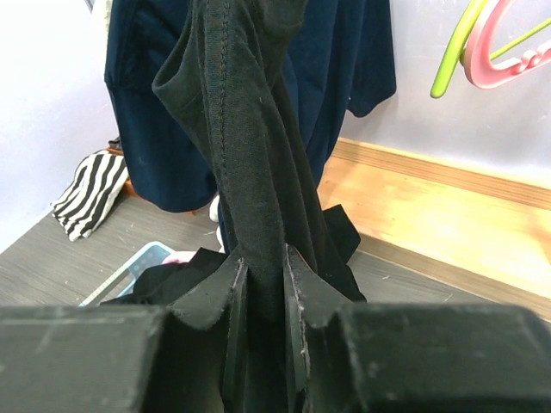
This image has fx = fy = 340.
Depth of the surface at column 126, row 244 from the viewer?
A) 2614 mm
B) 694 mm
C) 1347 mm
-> B)
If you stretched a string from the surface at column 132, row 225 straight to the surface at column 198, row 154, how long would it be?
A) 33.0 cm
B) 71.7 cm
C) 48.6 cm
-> A)
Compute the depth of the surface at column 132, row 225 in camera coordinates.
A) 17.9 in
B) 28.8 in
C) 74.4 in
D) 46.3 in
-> B)
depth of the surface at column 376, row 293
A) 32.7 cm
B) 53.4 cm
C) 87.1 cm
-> B)
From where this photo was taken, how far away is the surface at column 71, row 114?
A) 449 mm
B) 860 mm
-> B)
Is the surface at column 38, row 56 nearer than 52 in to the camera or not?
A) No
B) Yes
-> B)
